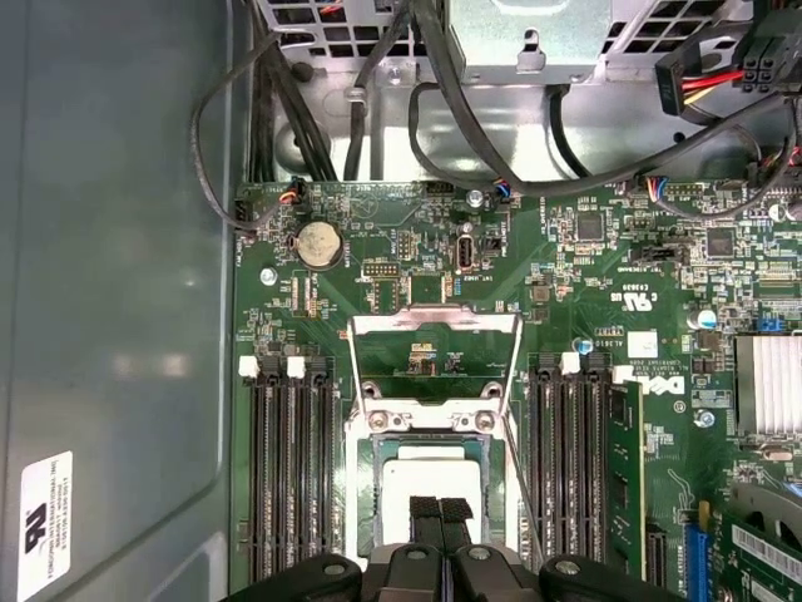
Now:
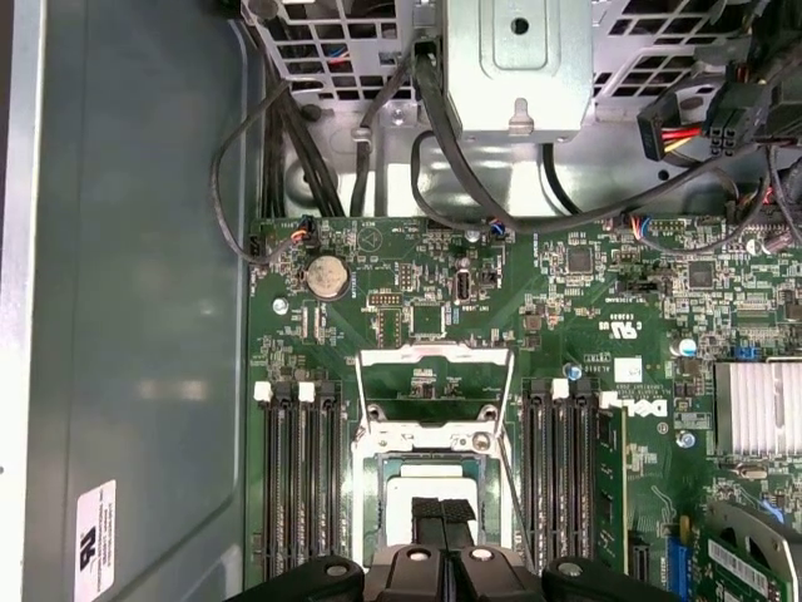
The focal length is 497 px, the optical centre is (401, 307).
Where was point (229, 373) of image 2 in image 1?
[213, 347]
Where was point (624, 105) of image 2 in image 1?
[637, 63]
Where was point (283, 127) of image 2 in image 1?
[272, 87]
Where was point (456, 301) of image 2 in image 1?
[458, 270]
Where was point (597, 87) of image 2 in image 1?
[609, 40]
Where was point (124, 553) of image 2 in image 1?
[83, 536]
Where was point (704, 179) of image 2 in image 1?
[723, 142]
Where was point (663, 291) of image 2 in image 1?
[680, 260]
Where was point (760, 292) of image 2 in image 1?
[783, 261]
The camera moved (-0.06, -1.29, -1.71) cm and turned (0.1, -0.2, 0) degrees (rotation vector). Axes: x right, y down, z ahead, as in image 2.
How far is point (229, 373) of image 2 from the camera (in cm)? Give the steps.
Same point in image 1: (213, 347)
Lens distortion: small
With the camera's turn undone = (213, 347) rotated by (-0.1, 0.2, 0) degrees = (215, 348)
Disparity in y = 348 - 373 = -25 px
Pixels from centre = 348 - 307 = 41 px
Depth = (focal length * move down - pixels from centre * move ahead) / disparity = (497 * (-1.29) - 41 * (-1.71)) / (-25) = (-641.13 - (-70.11)) / (-25) = -571.02 / (-25) = 22.8 cm
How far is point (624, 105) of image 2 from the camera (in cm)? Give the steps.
Same point in image 1: (637, 63)
Lens distortion: small
With the camera's turn undone = (637, 63) rotated by (-0.1, 0.2, 0) degrees = (639, 64)
Disparity in y = 64 - 105 = -41 px
Pixels from centre = 64 - 307 = -243 px
Depth = (focal length * move down - pixels from centre * move ahead) / disparity = (497 * (-1.29) - (-243) * (-1.71)) / (-41) = (-641.13 - 415.53) / (-41) = -1056.66 / (-41) = 25.8 cm
